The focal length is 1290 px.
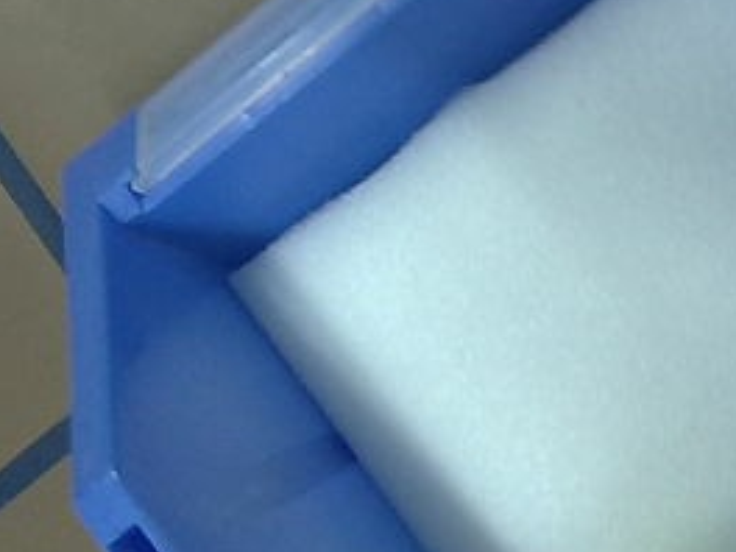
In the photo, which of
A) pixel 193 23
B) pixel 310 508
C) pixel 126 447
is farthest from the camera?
pixel 193 23

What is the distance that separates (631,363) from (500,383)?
0.04 m

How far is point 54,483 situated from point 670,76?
9.02 inches

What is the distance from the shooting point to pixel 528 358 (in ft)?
1.13

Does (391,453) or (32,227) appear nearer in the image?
(391,453)

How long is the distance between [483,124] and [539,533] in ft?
0.36

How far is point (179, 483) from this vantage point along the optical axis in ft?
0.93

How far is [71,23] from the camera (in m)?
0.41

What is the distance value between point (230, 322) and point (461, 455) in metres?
0.07

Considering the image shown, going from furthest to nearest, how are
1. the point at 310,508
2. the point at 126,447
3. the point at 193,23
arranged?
the point at 193,23 → the point at 310,508 → the point at 126,447

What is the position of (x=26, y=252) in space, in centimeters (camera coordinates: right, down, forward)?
(-10.4, -0.7, 41.6)

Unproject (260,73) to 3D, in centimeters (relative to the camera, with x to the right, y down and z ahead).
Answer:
(-2.6, -5.0, 32.2)

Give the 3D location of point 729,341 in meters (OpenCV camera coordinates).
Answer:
(0.094, 0.017, 0.327)

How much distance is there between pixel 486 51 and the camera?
34.0cm

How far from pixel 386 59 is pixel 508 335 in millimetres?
80

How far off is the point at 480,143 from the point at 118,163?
0.305 feet

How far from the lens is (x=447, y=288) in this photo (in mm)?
350

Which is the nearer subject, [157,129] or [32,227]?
[157,129]

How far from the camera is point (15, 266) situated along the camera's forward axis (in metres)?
0.42

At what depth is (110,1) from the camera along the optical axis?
40.1 cm

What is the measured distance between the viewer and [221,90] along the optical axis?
0.33m

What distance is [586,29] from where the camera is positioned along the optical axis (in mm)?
333

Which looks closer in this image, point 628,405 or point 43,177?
point 628,405
